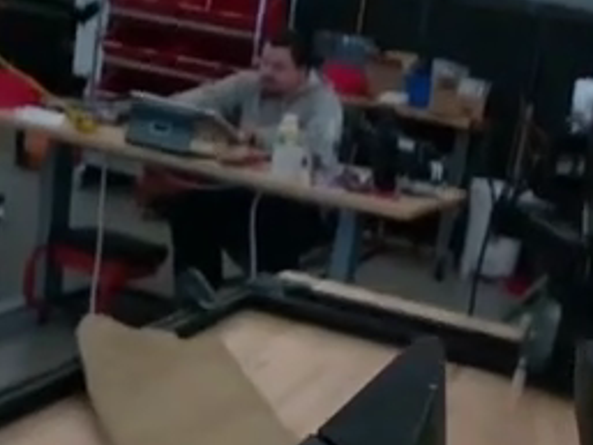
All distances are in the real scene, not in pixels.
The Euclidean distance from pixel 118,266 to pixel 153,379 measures 2.6 metres.
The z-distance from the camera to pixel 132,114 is 2.6 metres.
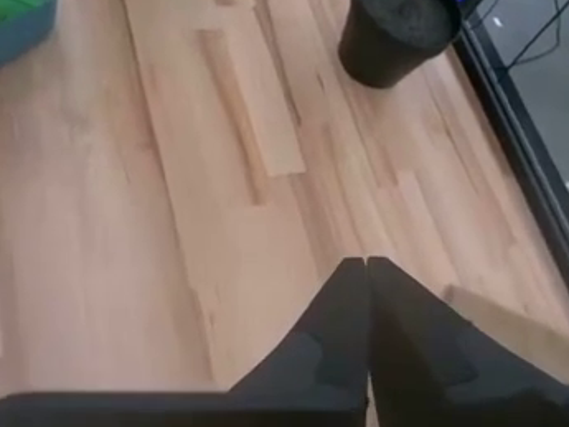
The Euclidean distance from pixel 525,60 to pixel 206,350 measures 2.0 metres.
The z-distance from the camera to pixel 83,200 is 0.5 metres.
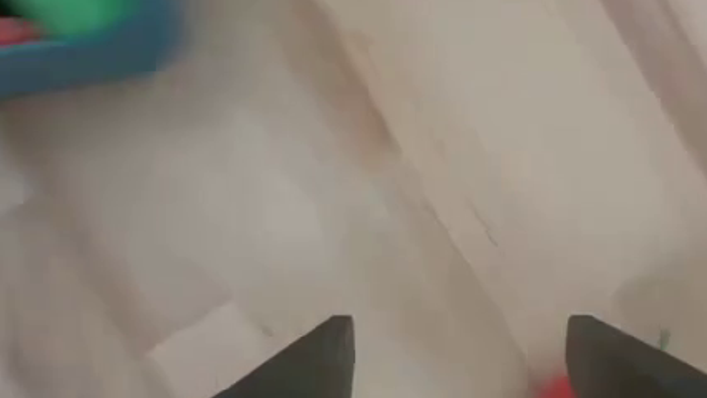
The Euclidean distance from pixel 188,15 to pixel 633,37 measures 0.2 metres.
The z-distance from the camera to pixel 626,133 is 0.2 metres.
